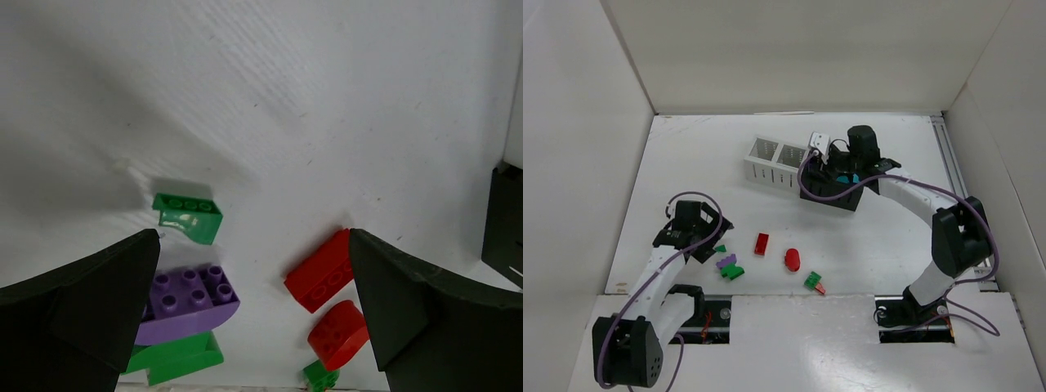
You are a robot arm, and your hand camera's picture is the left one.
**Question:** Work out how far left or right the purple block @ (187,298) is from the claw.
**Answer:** Left by 3.6 cm.

